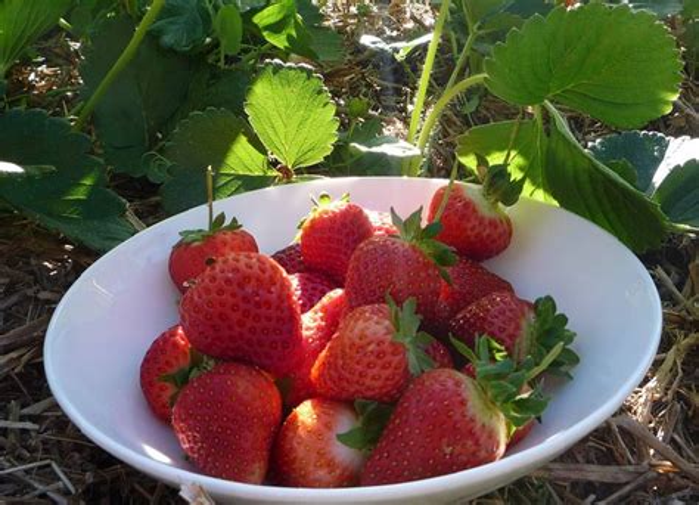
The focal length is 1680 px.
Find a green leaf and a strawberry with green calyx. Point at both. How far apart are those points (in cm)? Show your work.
Green leaf: at (590, 64), depth: about 61.8 cm
Strawberry with green calyx: at (451, 421), depth: about 49.8 cm
Offset in the image plane: about 13.3 cm
Depth offset = 61.8 - 49.8 = 12.0 cm
Straight-line distance = sqrt(offset in the image plane^2 + depth offset^2) = sqrt(13.3^2 + 12.0^2) = 17.9 cm
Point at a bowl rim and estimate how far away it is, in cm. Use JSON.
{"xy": [344, 492], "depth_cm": 47.6}
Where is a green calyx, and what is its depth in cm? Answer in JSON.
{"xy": [506, 380], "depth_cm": 50.2}
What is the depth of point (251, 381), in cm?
53.1
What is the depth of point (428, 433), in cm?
50.1
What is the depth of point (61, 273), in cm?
70.7
